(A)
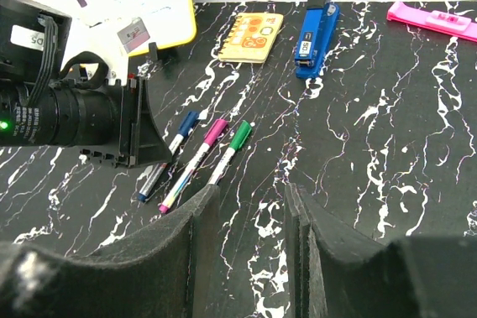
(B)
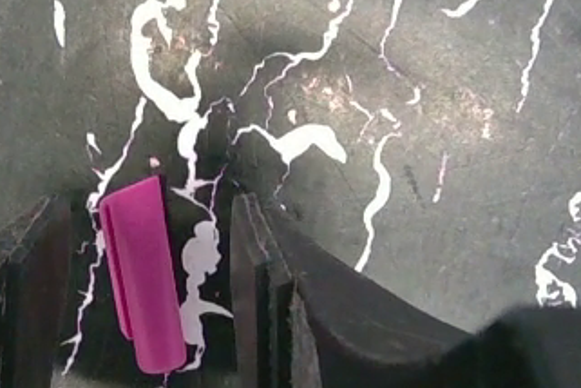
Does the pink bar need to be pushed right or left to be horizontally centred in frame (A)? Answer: Left.
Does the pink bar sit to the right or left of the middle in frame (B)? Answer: Left.
